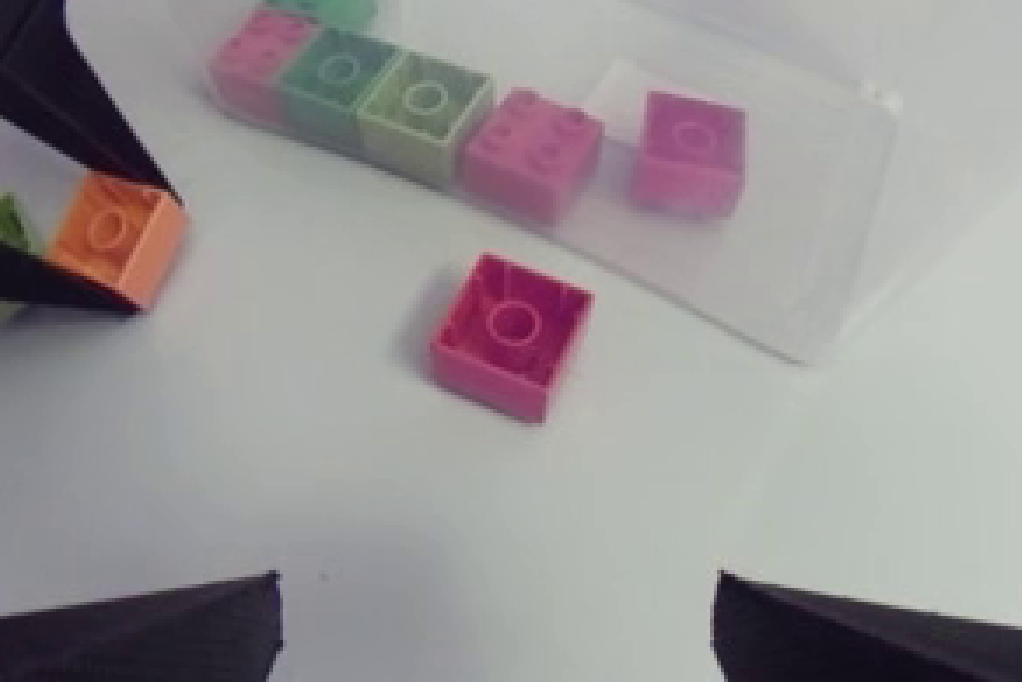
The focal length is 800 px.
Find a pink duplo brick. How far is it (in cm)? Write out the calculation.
Pixel: (505, 341)
Edges: (479, 401), (531, 276)
Apparent size = √((531 − 479)² + (401 − 276)²) = 135 px
Physical size ≈ 3.7 cm
Depth = focal length × physical size ÷ apparent size = 800 × 3.7 ÷ 135 = 21.9 cm
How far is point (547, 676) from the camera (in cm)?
18.2
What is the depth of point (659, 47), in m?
0.16
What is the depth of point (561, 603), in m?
0.19
